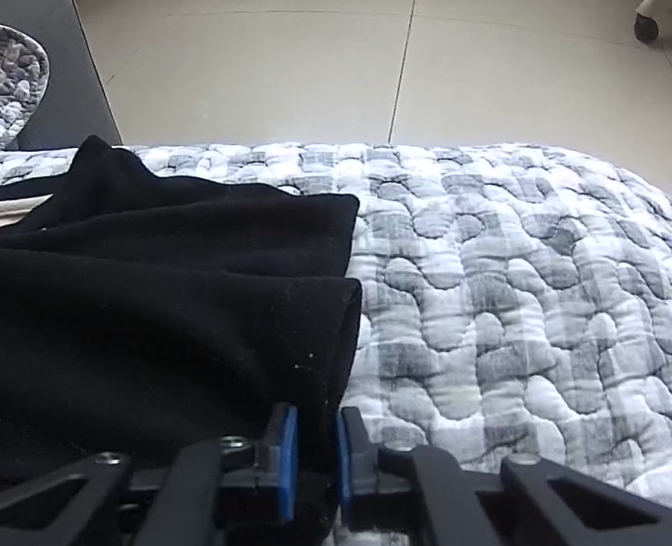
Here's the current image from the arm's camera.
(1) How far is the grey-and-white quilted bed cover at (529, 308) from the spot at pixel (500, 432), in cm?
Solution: 5.0 cm.
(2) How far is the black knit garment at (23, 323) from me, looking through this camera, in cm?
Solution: 18.9 cm.
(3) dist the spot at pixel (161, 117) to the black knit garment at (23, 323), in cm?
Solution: 88.6 cm.
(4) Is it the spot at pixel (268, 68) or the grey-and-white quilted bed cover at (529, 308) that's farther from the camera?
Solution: The spot at pixel (268, 68).
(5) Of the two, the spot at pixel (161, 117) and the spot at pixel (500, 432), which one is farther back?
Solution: The spot at pixel (161, 117).
